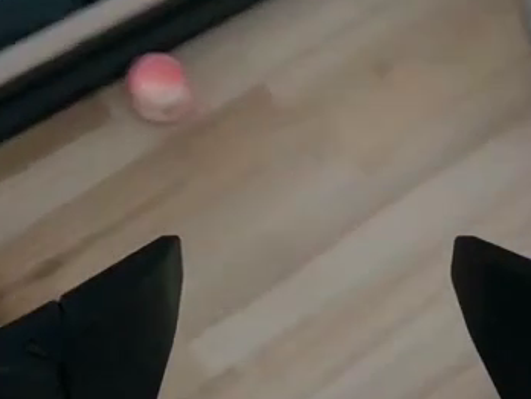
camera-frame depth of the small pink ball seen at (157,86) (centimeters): 23.2
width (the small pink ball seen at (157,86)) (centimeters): 2.7
